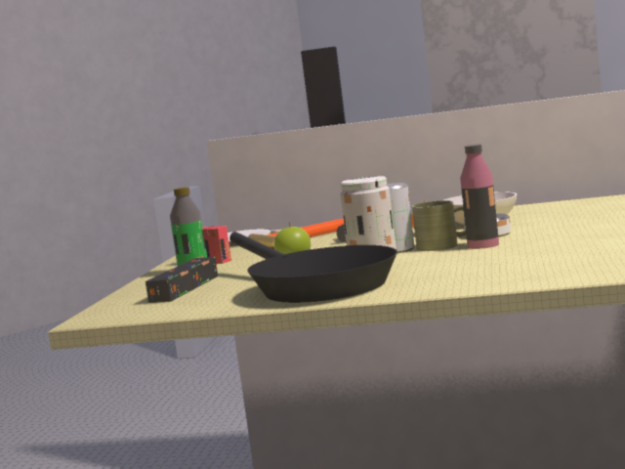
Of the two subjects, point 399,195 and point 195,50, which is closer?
point 399,195

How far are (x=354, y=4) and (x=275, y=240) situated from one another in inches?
168.34

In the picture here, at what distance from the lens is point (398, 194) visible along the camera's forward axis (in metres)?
1.749

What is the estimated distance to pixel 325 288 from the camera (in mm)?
1437

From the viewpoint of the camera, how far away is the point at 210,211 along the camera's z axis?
581.1 cm

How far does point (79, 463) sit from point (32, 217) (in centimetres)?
233.7

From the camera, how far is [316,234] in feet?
6.839

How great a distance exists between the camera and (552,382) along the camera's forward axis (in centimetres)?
237.4

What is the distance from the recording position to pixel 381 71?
18.975ft

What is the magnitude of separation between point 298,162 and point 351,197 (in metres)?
0.728

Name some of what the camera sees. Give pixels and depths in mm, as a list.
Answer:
- bottle [479,200]: 1691 mm
- jar [367,212]: 1678 mm

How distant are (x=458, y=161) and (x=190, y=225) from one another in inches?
30.77

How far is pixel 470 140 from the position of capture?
2.312 m

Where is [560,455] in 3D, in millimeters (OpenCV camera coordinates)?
(612, 547, 2402)

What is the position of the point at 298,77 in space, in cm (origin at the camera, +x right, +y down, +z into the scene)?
(-9.1, -100.7, 624.1)

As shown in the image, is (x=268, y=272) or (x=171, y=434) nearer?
(x=268, y=272)

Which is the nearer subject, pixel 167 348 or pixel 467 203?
pixel 467 203

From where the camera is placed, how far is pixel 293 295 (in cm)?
145.5
